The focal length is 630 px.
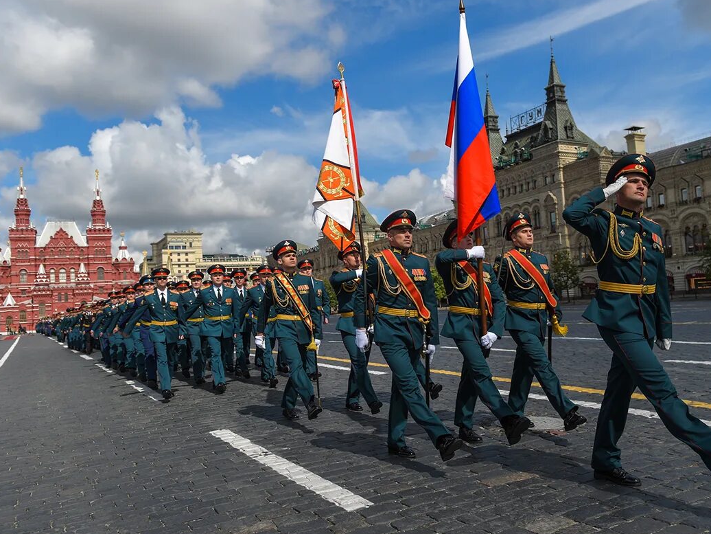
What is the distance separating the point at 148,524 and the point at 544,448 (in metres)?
3.27

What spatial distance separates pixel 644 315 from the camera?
4.38 metres

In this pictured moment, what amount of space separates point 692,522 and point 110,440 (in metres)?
6.11

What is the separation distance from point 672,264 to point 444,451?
50904mm

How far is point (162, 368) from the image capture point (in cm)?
1048

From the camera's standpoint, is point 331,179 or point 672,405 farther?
point 331,179

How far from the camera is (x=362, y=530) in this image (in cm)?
392

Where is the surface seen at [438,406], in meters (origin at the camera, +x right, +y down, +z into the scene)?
(1.03, 1.72, 7.81)

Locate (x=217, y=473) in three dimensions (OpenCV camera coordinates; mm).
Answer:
(-1197, 1790, 5533)

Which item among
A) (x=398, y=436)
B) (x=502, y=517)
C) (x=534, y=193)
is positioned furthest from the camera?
(x=534, y=193)

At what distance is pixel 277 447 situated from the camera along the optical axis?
637cm

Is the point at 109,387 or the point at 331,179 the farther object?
the point at 109,387

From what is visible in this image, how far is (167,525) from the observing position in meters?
4.32

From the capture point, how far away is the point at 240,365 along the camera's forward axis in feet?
43.4

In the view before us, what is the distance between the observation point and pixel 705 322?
18666 millimetres

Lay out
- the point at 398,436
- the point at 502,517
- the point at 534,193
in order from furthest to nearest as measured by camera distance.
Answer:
the point at 534,193
the point at 398,436
the point at 502,517

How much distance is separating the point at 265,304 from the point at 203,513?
4.30 m

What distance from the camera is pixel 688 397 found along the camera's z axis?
7218mm

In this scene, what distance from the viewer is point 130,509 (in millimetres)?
4749

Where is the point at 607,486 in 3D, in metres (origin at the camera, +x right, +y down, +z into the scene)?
(1.76, 1.53, 4.38)

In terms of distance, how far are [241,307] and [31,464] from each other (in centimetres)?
656

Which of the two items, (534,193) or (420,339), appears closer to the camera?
(420,339)

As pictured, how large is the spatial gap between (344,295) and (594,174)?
169 feet
